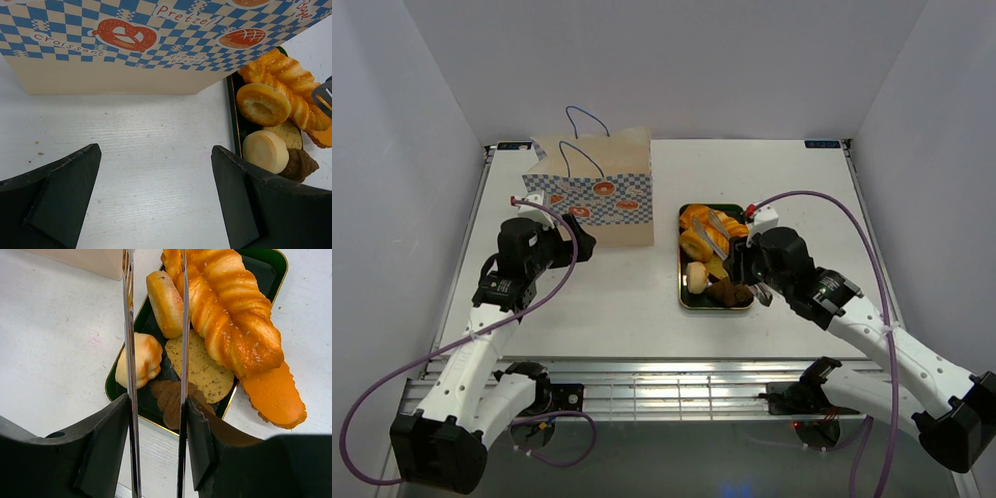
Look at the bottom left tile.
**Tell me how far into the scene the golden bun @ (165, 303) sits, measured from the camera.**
25.7 cm

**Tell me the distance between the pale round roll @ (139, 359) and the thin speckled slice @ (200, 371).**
9.2 cm

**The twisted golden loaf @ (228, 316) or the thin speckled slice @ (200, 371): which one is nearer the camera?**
the twisted golden loaf

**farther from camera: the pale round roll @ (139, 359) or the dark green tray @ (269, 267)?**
the dark green tray

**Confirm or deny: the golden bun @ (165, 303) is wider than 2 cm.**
yes

